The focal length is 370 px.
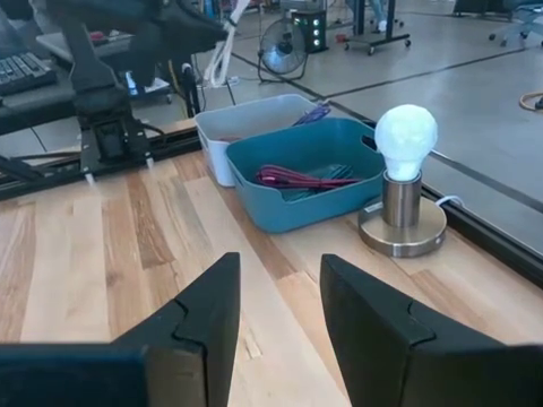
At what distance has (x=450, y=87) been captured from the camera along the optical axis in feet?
11.18

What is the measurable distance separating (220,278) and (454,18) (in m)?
6.49

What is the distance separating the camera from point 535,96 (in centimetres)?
306.7

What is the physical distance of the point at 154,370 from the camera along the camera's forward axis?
3.6 centimetres

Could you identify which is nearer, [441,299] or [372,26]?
[441,299]

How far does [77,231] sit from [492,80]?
12.709 feet

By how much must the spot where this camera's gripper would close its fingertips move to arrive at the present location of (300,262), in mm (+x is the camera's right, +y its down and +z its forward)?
(29, 48, 311)

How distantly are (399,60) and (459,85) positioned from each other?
3.101ft

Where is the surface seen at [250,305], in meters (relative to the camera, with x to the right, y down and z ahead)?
(-0.022, 0.104, 0.373)

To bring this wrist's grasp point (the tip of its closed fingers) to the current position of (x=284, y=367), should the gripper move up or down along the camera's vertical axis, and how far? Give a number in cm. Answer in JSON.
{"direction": "down", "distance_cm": 12.1}

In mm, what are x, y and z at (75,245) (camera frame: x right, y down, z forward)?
(-261, 56, 472)

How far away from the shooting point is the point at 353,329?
83mm

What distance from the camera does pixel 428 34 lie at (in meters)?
5.03

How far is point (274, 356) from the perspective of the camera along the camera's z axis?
32.4 centimetres

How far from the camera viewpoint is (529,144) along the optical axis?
2.45m

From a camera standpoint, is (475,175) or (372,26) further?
(372,26)

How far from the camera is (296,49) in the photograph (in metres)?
3.61

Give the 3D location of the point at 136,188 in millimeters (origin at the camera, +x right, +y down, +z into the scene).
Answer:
(-221, -25, 587)

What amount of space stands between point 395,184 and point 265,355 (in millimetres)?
220

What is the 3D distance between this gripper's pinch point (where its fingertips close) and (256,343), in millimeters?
251

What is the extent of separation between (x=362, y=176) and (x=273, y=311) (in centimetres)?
26.2

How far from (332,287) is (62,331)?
0.36m

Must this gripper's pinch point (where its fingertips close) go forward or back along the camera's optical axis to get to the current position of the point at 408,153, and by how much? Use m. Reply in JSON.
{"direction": "forward", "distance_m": 0.261}

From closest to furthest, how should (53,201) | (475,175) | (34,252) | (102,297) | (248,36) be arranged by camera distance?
1. (102,297)
2. (34,252)
3. (53,201)
4. (475,175)
5. (248,36)

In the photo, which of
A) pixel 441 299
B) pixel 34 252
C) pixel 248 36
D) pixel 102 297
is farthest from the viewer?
pixel 248 36

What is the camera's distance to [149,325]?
0.206ft
